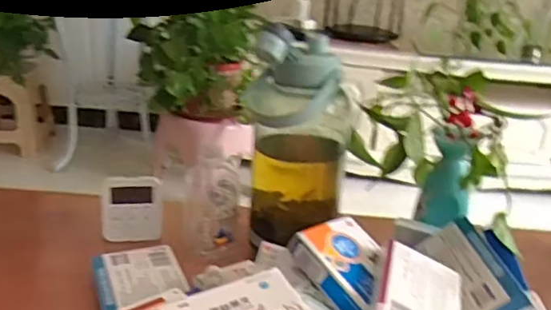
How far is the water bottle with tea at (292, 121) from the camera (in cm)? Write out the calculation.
Edges: (275, 23), (286, 244)
True size ≈ 25.6 cm
Size in pixels = √((286 - 275)² + (244 - 23)²) = 221 px
Focal length ≈ 590 px
Depth = focal length × true size / size in pixels = 590 × 25.6 / 221 = 68.3 cm
